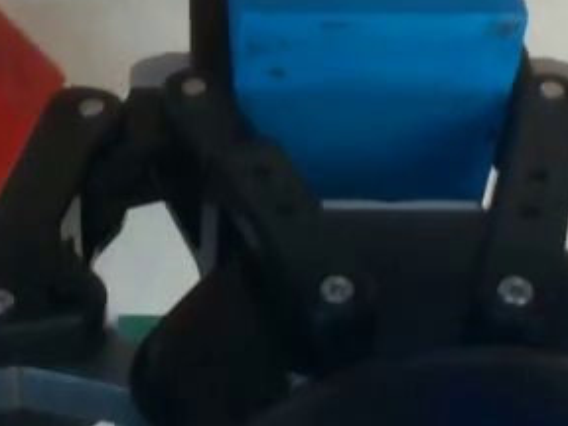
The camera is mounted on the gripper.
Could you estimate how far the blue cube @ (369, 28) is from the camera in centimeters? Answer: 17.5 cm
farther from camera: the surface at (409, 4) than the surface at (18, 361)? Answer: yes
How far off is the surface at (46, 34) from whoever took this picture in centimeters? Answer: 45.3 cm
What's the depth of the surface at (511, 328) in this frame in centimeters? Answer: 13.5 cm
Distance of the surface at (476, 40) relative to the blue cube @ (369, 28) in centimeters? Answer: 1.6 cm
Given the surface at (215, 387) and the surface at (476, 40), return the one farther from the camera. Answer: the surface at (476, 40)
